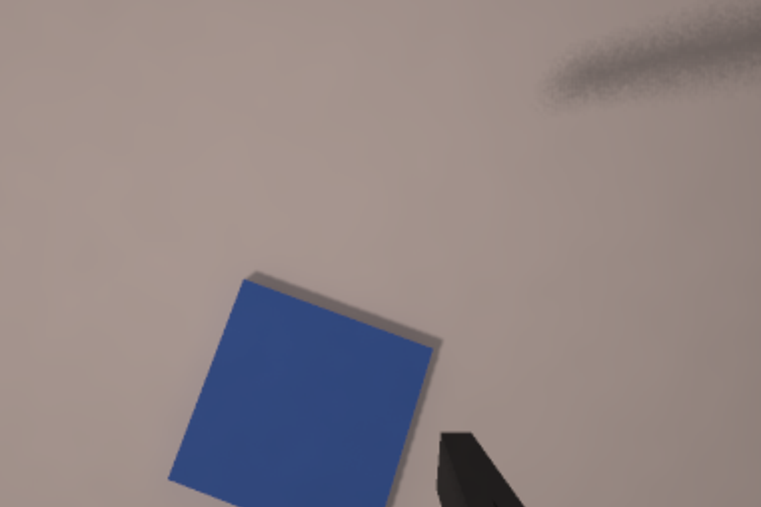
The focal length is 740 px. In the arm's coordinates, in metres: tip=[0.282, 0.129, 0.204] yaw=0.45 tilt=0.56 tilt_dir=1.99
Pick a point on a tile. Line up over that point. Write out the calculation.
Tile: at (302, 418)
Going straight down, the gripper lands at: (230, 415)
Gap right in the image ≈ 0.020 m
Gap up in the image ≈ -0.001 m
Image right, in the arm's axes = (cos(yaw), sin(yaw)) = (cos(0.45), sin(0.45)) = (0.900, 0.435)
Image up, in the arm's axes = (-sin(yaw), cos(yaw)) = (-0.435, 0.900)
Move = gap right · image right + gap up · image up = 0.020 · (0.900, 0.435) + (-0.001) · (-0.435, 0.900) = (0.018, 0.008) m
Target = tip + move = (0.282, 0.129) + (0.018, 0.008) = (0.300, 0.137) m
Length of the move = √(0.018² + 0.008²) = 0.01970 m
Lined up to begin with (within 0.02 m)? 0.01970 < 0.02, so yes
